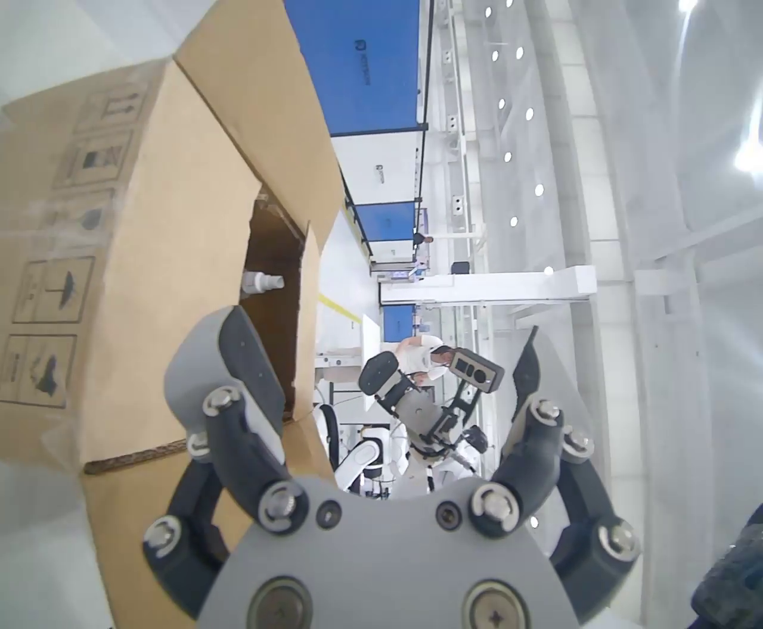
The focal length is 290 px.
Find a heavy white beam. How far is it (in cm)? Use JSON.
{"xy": [576, 282], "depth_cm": 421.7}
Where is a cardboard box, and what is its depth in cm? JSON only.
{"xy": [136, 206], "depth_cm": 14.4}
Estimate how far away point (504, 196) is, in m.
6.000
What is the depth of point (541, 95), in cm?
471.1
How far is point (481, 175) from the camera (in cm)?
610.5
